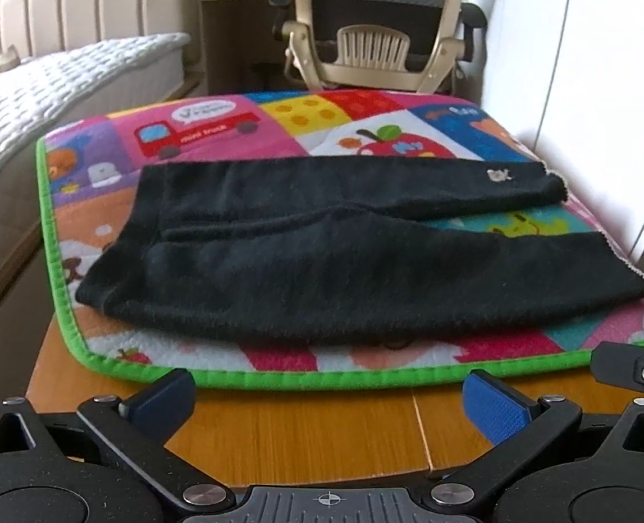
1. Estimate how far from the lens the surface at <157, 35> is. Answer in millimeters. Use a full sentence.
In this image, the depth of the surface at <157, 35> is roughly 1200 millimeters.
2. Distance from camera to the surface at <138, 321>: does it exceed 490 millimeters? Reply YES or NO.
NO.
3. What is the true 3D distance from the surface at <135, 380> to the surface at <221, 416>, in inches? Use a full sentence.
The estimated distance from the surface at <221, 416> to the surface at <135, 380> is 2.4 inches.
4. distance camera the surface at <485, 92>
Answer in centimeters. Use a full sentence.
Relative to the camera, the surface at <485, 92> sits at a depth of 105.0 centimeters.
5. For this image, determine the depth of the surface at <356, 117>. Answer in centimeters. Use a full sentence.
The camera is separated from the surface at <356, 117> by 55.9 centimeters.
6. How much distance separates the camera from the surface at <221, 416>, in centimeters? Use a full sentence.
The range from the camera to the surface at <221, 416> is 24.0 centimeters.
